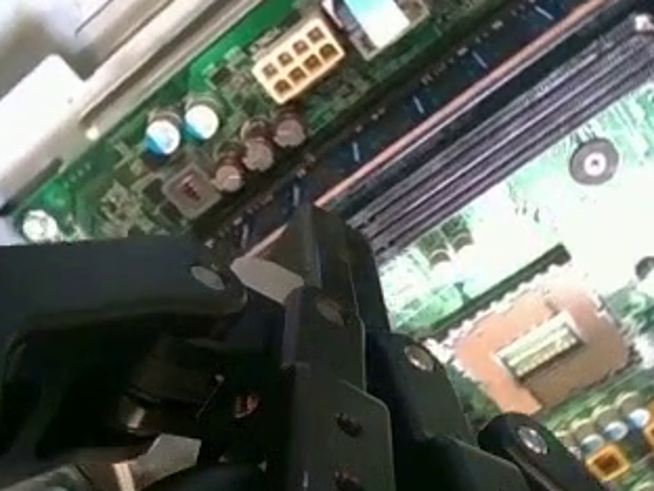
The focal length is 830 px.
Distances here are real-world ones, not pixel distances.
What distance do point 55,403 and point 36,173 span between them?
4.95 inches

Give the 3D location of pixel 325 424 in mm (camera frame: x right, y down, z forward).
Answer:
(0, 19, 89)

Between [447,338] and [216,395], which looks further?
[447,338]

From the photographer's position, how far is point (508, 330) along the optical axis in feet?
0.743

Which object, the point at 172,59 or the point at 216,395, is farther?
the point at 172,59

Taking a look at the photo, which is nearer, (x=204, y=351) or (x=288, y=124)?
(x=204, y=351)

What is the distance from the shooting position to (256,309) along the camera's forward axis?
0.388 ft

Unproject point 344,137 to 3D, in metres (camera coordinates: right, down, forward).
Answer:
(0.004, -0.024, 0.187)

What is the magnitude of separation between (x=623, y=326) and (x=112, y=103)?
0.484 feet

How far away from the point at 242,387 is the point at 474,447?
1.20 inches

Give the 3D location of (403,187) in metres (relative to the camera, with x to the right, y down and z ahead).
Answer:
(0.018, -0.014, 0.201)

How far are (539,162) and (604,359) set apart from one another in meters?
0.063

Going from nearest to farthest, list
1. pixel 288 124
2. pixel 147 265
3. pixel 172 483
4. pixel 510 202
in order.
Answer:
pixel 172 483 → pixel 147 265 → pixel 288 124 → pixel 510 202

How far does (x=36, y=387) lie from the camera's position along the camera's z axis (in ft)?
0.300

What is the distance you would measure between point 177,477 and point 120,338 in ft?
0.067

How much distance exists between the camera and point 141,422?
0.342 feet

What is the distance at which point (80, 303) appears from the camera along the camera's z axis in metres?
0.091

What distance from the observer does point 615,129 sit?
20.3cm

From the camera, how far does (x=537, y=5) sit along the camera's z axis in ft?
0.567

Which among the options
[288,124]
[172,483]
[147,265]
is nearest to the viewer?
[172,483]

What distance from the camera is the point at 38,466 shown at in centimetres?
9.4

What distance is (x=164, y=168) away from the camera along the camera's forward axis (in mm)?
201

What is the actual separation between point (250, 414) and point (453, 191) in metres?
0.116
